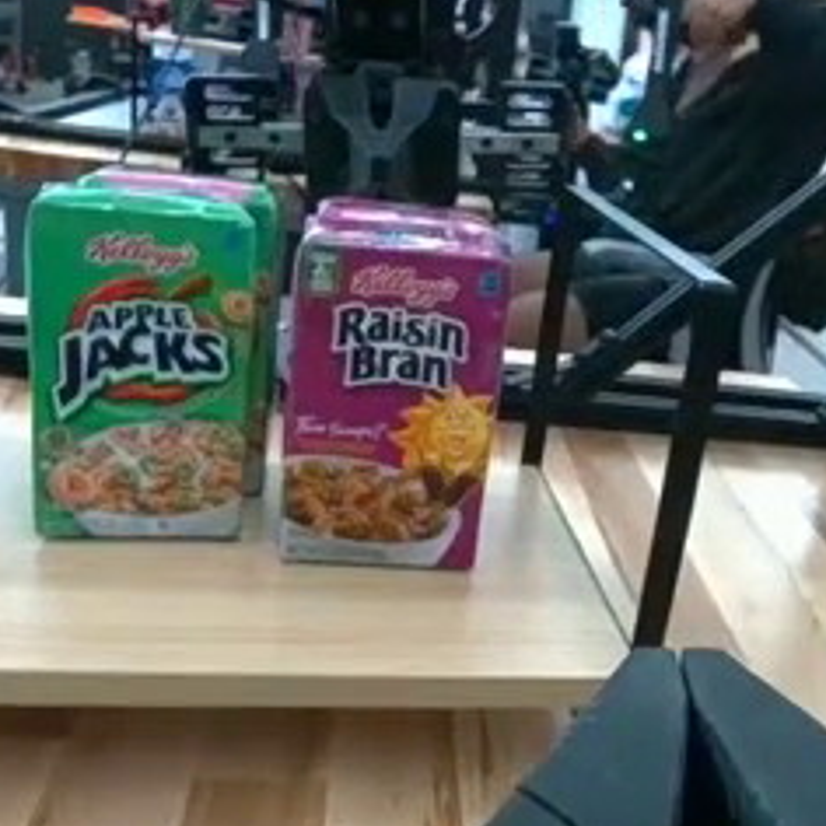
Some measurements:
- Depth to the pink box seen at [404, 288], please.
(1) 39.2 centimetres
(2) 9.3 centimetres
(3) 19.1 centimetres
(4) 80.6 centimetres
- 1
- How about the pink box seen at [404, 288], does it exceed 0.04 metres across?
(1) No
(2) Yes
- 2
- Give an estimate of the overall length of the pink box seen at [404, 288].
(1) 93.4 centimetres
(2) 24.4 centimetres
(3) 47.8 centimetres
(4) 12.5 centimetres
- 4
